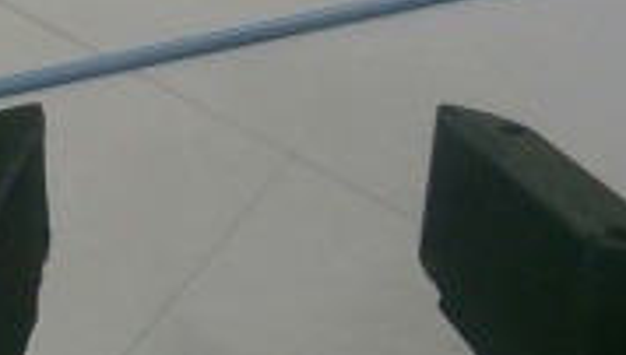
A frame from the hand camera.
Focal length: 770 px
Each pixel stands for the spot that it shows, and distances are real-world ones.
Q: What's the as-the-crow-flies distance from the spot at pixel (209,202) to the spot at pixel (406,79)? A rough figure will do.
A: 6 cm
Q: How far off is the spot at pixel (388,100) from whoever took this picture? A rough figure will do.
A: 20 cm
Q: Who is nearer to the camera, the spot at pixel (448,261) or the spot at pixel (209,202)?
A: The spot at pixel (448,261)
